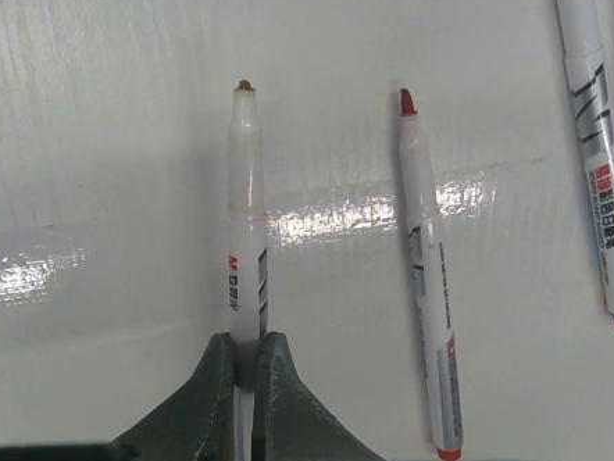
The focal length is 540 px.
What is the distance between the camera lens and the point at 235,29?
13.3 cm

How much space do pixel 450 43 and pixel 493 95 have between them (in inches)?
0.79

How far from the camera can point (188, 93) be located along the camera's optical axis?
0.136 meters

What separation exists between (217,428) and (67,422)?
0.349 feet

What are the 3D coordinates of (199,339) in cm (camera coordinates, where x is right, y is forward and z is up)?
(-3.3, 16.3, -3.3)

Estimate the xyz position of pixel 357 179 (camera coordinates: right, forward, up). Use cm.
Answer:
(1.4, 15.5, 1.4)

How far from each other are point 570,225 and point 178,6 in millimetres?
135

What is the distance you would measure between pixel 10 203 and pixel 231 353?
7.1cm

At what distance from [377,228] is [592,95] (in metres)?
0.069

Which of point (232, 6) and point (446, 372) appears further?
point (446, 372)

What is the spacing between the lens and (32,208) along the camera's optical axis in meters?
0.138

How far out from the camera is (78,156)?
13.6 centimetres

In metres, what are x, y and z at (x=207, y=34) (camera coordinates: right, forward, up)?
(-0.024, 0.132, 0.048)

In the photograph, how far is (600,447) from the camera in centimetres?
22.3

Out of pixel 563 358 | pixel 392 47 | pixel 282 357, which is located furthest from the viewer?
pixel 563 358

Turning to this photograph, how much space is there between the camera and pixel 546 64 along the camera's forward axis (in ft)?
0.507

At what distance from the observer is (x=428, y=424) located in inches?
7.75

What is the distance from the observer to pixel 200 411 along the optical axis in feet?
0.292

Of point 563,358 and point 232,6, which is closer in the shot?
point 232,6

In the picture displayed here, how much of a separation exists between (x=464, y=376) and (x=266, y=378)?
0.361 ft

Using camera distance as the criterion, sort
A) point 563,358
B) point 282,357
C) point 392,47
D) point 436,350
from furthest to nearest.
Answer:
point 563,358
point 436,350
point 392,47
point 282,357

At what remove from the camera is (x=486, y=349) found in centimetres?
18.9

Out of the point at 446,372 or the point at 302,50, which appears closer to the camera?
the point at 302,50
